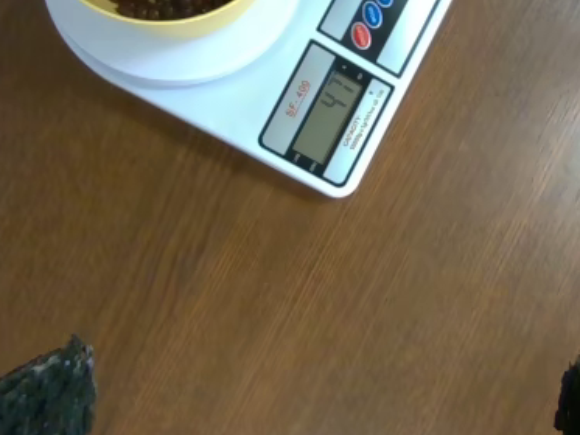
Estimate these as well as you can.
> What's the camera's distance to the scale at pixel x=350, y=93?
28.8 cm
> how far away is the spot at x=174, y=114 from the camera in this shot
28.7 cm
> In this picture, how far from the camera is the spot at x=557, y=432?
29.9 cm
> How far into the scene is the spot at x=307, y=160, counting from the camera?
28.7 cm
> Along the viewing direction, how far away is the spot at x=285, y=202?
30.5 cm
